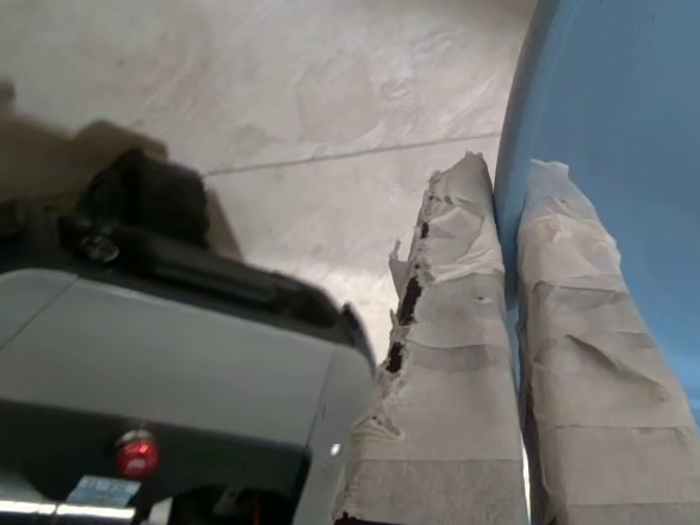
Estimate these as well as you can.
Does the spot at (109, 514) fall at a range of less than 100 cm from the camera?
Yep.
